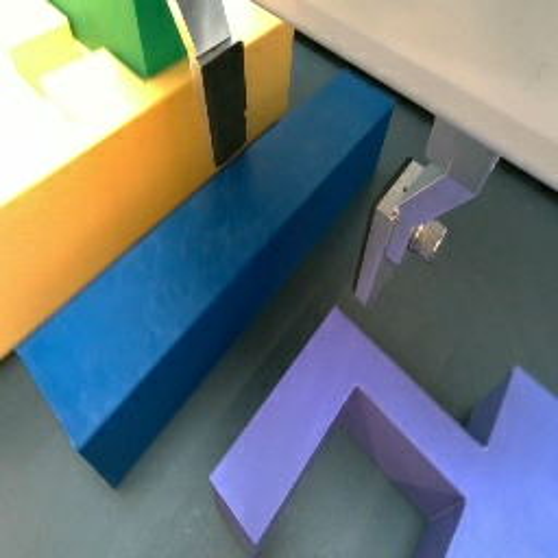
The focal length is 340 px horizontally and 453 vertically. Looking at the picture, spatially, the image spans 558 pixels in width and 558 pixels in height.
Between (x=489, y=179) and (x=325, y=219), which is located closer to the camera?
(x=325, y=219)

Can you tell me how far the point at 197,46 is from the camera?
147mm

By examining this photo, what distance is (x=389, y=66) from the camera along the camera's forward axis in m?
0.067

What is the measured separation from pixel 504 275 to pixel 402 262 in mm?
59

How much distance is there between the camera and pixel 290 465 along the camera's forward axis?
0.106m

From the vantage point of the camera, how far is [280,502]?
0.101m

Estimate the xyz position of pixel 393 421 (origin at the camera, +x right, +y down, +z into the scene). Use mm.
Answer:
(41, 37, 115)

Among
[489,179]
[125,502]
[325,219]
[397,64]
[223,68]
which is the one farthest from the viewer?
[489,179]

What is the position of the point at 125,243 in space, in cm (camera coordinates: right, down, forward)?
(-7.4, -1.3, 17.1)

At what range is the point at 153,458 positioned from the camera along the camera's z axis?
0.436 ft

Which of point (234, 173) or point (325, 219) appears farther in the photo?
point (325, 219)

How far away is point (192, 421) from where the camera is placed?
0.461 feet

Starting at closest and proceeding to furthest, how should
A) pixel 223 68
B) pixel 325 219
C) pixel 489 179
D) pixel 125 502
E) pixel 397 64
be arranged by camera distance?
pixel 397 64 < pixel 125 502 < pixel 223 68 < pixel 325 219 < pixel 489 179

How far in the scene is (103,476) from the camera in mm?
116

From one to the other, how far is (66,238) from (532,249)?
0.250m

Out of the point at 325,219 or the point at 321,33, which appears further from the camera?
the point at 325,219

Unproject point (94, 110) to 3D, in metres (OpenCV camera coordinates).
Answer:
(-0.077, -0.054, 0.145)

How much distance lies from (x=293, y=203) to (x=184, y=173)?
0.224ft

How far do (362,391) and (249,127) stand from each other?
0.145 m

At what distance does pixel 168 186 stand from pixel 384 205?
4.50 inches

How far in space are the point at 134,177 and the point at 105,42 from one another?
2.25 inches

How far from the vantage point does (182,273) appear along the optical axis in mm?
129

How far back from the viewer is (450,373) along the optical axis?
159 mm
